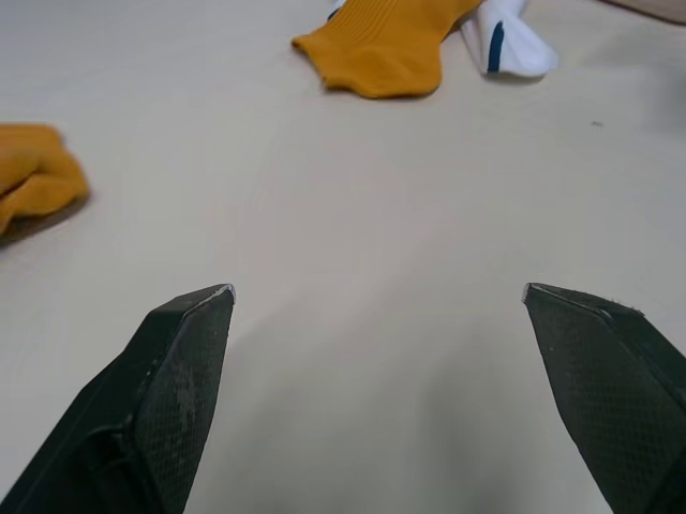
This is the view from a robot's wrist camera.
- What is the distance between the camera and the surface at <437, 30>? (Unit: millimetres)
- about 291 millimetres
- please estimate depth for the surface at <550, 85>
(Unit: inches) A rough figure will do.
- about 11 inches
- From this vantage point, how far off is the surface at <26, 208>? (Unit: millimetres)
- about 180 millimetres
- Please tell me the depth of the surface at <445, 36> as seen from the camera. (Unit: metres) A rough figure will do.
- about 0.32 metres
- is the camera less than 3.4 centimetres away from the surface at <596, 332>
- nope
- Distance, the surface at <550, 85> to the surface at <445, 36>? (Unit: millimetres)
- about 88 millimetres
